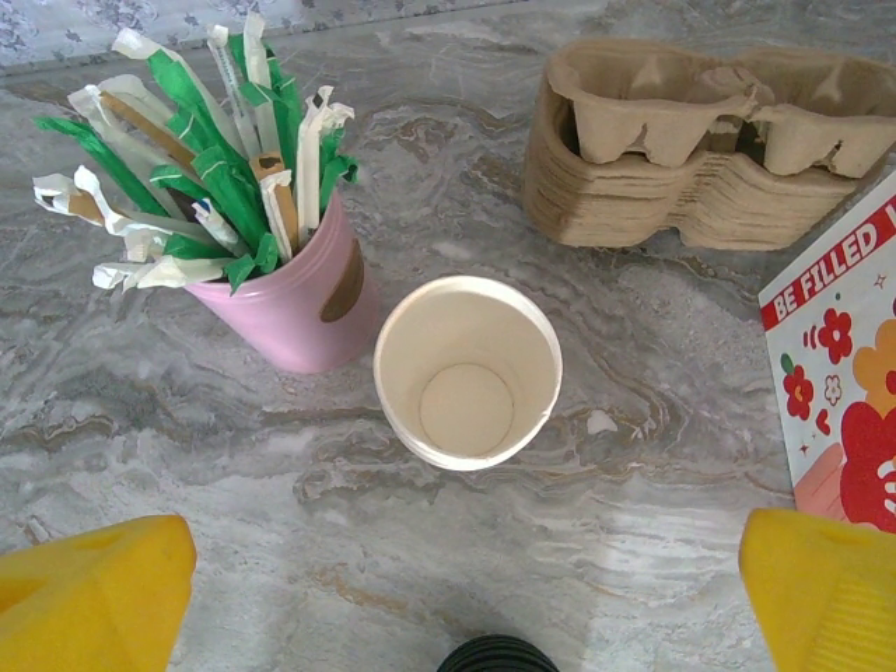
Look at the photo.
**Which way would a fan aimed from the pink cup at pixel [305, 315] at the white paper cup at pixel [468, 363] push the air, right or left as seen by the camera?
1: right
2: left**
1

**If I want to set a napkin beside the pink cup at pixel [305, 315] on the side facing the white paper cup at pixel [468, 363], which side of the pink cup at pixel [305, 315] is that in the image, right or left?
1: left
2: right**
2

